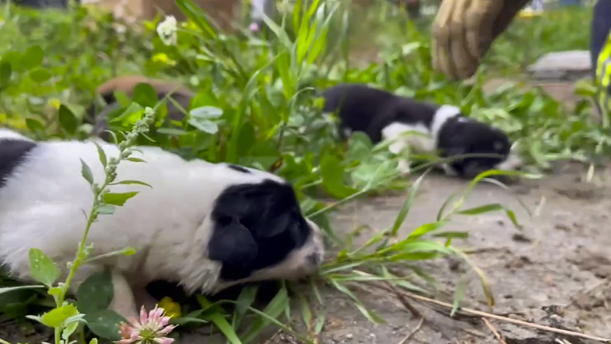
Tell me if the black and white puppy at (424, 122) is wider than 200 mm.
No.
